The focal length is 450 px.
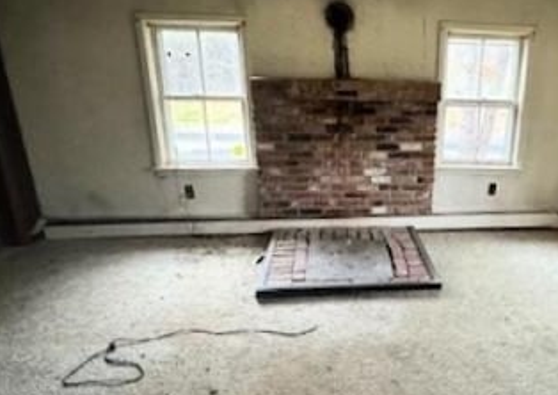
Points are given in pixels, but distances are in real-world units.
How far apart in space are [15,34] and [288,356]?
3.37 m

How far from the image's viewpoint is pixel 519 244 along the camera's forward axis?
12.1 feet

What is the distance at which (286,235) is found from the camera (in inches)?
161

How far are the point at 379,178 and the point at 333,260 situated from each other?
0.98 m

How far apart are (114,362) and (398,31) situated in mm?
3172

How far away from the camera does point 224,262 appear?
3.83 meters

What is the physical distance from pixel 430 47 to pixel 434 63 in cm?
14

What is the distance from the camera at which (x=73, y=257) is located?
4.16 m

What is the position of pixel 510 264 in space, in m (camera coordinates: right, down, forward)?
(1.92, 0.56, 3.35)

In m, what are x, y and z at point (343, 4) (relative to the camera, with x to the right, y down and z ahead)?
(0.58, -1.61, 3.70)

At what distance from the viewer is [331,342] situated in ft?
8.73

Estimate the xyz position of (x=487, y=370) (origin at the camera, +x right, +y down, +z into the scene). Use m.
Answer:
(1.14, 0.95, 2.23)

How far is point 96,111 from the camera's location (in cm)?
426

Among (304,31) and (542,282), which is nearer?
(542,282)

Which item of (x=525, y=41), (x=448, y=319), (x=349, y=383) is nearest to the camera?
(x=349, y=383)

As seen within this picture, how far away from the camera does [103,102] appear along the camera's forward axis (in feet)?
13.9

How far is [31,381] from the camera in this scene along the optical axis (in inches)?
106

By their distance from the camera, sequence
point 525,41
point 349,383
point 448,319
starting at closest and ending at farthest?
point 349,383 < point 448,319 < point 525,41

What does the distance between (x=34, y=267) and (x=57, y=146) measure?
1035 mm

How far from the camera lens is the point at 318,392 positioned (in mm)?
2277

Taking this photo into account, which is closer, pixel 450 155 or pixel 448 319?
pixel 448 319

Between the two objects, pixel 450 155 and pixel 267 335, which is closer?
pixel 267 335

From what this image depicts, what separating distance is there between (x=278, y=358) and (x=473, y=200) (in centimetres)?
253
